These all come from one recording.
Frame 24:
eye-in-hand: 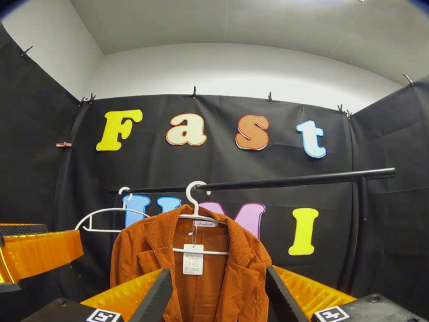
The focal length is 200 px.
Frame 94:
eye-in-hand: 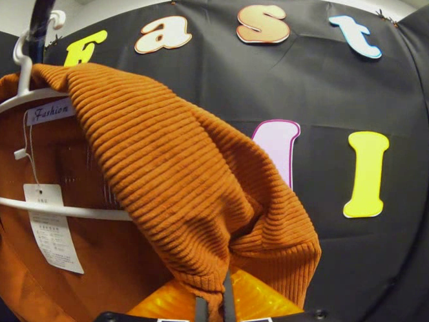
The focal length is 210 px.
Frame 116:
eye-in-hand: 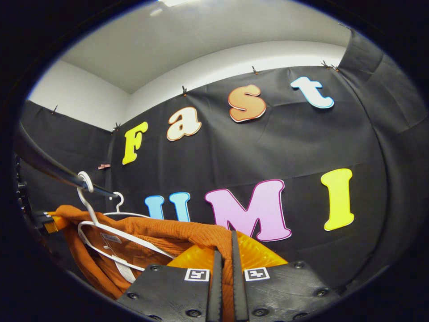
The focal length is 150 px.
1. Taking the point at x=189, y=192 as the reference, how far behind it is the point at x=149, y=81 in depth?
The point at x=149, y=81 is 1185 mm farther back.
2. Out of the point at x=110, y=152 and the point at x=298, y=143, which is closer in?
The point at x=298, y=143 is closest.
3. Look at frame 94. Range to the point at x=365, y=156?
I'd say 498 mm.
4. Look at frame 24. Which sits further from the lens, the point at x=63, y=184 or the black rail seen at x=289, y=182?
Farther: the point at x=63, y=184
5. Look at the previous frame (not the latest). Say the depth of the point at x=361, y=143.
The depth is 502 mm.
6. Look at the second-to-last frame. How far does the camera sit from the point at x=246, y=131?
Around 569 mm.
